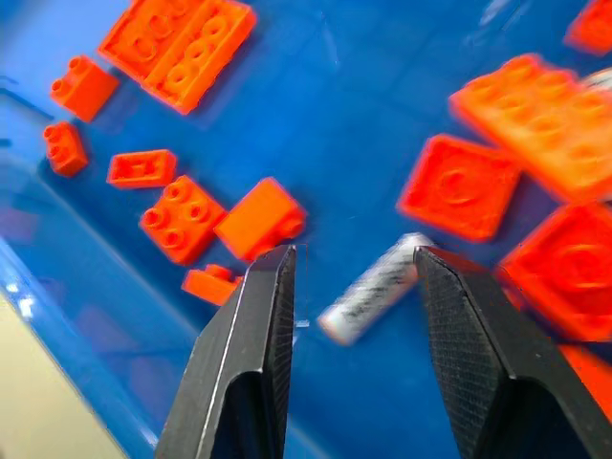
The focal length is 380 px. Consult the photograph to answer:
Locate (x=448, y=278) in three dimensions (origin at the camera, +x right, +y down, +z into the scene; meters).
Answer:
(0.032, 0.011, 0.083)

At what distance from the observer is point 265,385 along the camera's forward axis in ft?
0.203

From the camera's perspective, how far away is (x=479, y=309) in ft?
0.226

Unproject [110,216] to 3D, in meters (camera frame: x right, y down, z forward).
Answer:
(-0.099, -0.006, 0.194)

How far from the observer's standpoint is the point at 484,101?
0.128 m

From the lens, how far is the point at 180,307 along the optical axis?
16.5cm

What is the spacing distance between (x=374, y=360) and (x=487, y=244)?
0.185ft

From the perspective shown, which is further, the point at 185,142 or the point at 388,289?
the point at 185,142

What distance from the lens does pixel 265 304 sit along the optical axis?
2.83 inches

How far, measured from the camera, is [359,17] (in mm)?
176

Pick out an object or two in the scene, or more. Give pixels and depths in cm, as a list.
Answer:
- battery (373,289): 13.3 cm

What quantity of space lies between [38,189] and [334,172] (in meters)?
0.170

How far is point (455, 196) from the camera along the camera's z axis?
0.430ft

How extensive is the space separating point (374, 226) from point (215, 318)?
0.297 feet

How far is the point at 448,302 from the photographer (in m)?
0.082

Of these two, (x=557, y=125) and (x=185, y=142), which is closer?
(x=557, y=125)

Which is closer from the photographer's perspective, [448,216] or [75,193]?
[448,216]

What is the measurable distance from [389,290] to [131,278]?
118 mm
